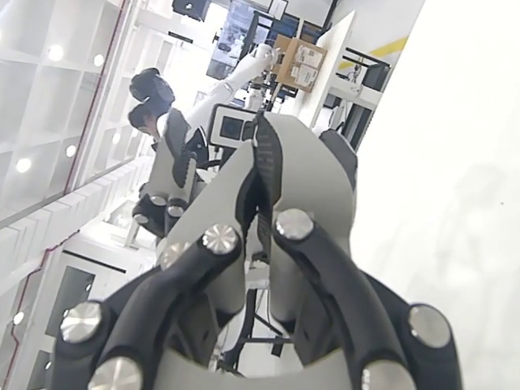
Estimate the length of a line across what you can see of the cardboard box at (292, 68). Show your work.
Physical span ≈ 23.1 cm
Opposite edges: (287, 85), (302, 41)
Span in pixels = √((302 - 287)² + (85 - 41)²) = 46 px
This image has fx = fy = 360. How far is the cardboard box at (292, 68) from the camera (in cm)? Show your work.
Depth = focal length × physical span / span in pixels = 360 × 23.1 / 46 = 180.8 cm
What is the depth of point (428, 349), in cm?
6.6
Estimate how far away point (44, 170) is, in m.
4.68
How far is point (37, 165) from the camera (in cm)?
463.7
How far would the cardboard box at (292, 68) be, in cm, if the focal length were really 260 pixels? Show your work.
Depth = focal length × physical span / span in pixels = 260 × 23.1 / 46 = 130.6 cm
